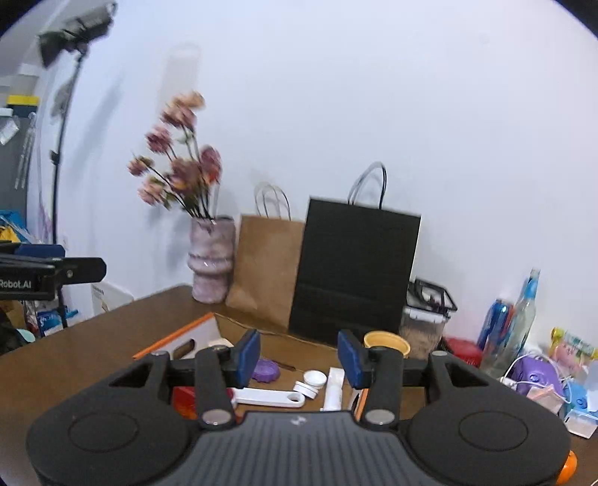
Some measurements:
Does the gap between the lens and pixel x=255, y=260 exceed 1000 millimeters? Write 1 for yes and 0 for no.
0
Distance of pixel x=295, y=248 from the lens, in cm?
68.7 centimeters
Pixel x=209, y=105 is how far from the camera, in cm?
76.6 centimeters
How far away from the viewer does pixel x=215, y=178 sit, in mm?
560 millimeters
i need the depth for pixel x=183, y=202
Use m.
0.714 meters
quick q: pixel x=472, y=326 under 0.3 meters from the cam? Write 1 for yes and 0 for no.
0
